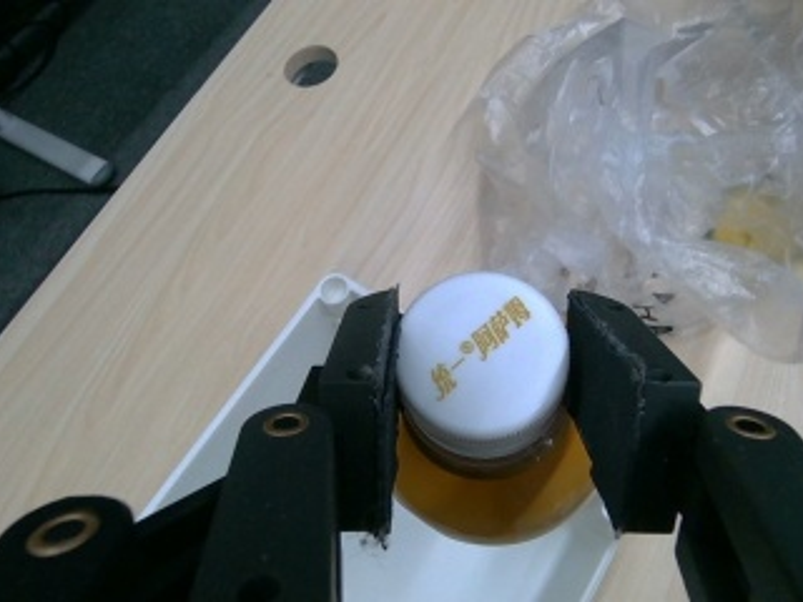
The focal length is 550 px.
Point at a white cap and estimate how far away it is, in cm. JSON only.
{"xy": [483, 364], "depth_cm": 9.1}
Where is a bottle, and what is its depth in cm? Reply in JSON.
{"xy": [493, 480], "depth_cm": 10.2}
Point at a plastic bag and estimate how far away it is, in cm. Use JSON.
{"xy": [693, 164], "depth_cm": 30.4}
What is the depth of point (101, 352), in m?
0.402
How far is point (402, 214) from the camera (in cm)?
41.8
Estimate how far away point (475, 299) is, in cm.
9.7
